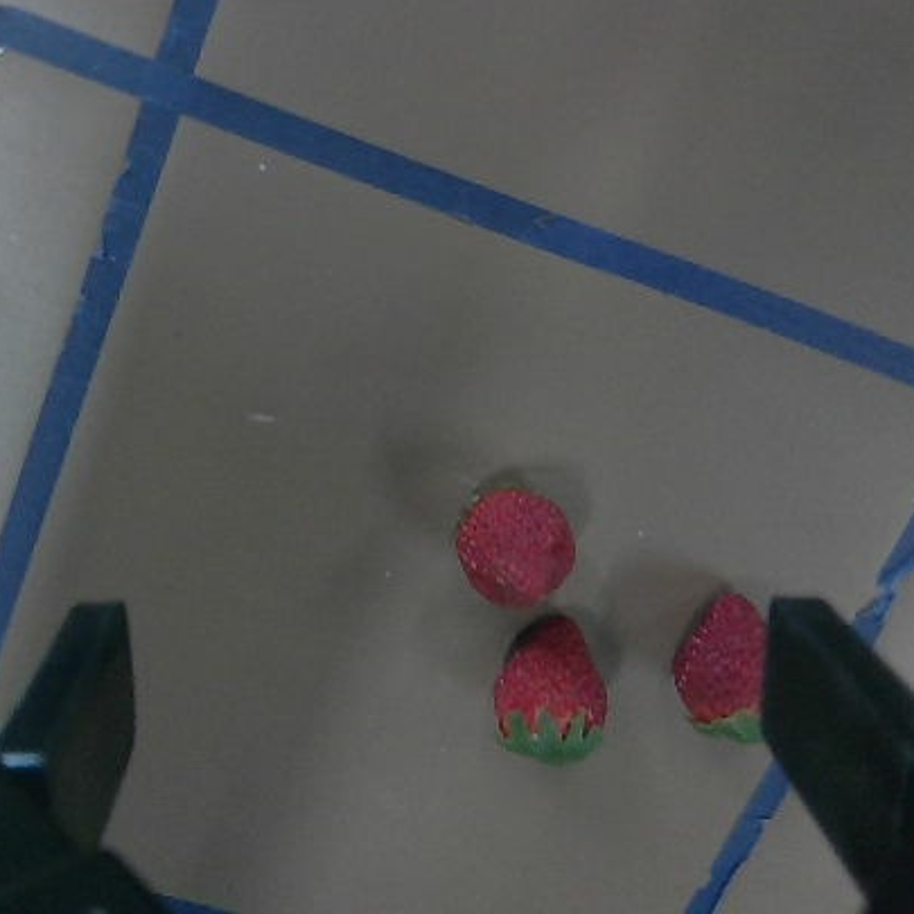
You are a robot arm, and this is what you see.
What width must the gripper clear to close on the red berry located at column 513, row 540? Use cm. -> 3.0
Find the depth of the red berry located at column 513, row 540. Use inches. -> 10.6
